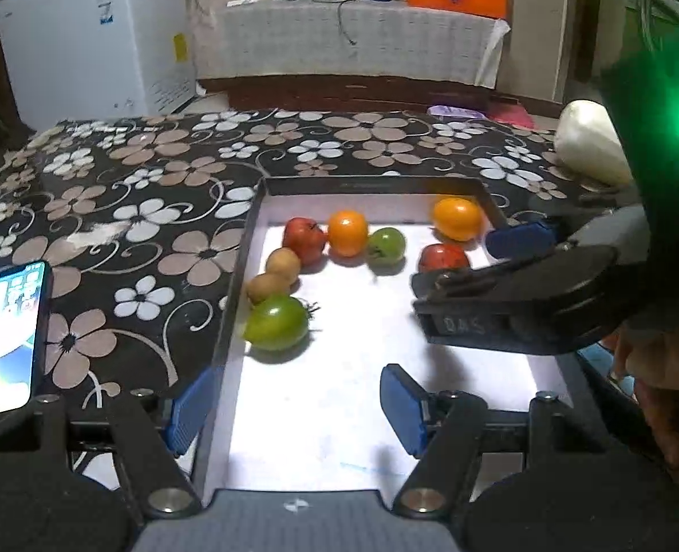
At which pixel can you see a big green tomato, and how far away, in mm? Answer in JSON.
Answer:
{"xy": [276, 322], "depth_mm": 229}

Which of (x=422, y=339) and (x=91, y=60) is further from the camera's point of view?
(x=91, y=60)

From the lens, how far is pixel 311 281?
0.948 ft

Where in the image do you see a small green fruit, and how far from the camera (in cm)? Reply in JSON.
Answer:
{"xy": [386, 244], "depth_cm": 28.7}

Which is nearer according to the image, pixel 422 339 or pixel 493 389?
pixel 493 389

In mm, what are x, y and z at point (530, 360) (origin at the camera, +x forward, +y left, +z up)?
(234, -114, -50)

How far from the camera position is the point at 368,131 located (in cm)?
50.4

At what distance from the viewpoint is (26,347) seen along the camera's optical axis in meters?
0.222

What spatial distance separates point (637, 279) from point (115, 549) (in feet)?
0.431

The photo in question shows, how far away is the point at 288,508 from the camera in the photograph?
5.8 cm

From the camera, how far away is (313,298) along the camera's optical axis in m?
0.277

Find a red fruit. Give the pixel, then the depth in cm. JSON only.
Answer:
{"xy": [303, 239], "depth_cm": 28.4}

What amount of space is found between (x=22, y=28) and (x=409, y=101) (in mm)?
1848

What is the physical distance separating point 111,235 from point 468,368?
0.997 ft

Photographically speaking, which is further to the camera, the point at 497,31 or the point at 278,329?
the point at 497,31

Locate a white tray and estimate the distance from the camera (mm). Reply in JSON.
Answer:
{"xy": [345, 406], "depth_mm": 215}

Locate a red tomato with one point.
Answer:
(443, 257)

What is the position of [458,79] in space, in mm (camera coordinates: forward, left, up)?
(1624, -518, 819)

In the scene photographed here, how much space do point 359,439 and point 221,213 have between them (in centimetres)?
23.7

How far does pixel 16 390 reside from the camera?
7.74 inches

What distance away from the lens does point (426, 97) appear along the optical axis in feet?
5.566

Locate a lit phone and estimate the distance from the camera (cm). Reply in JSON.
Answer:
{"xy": [0, 340], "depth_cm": 22.2}

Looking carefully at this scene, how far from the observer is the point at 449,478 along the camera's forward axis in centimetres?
6.7
